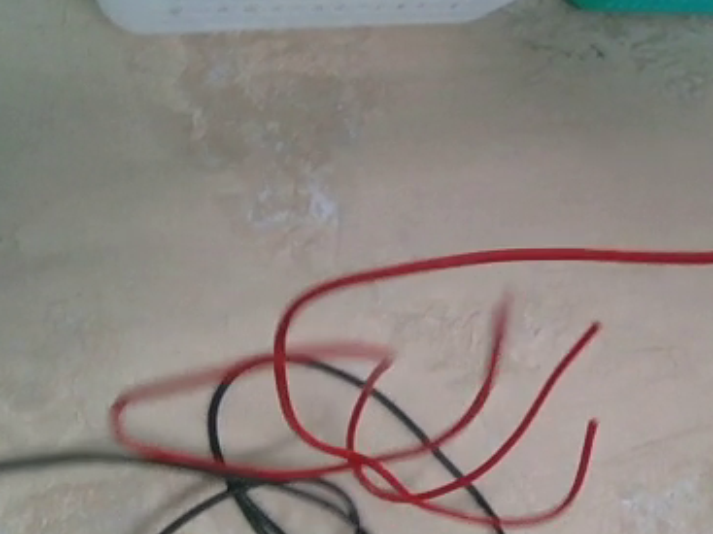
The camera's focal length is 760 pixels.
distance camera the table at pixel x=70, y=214 It's about 303 mm away.
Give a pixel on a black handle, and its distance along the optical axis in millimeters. This image doesn't seem to have a black handle in it.
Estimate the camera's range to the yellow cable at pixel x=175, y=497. This photo doesn't show any yellow cable.
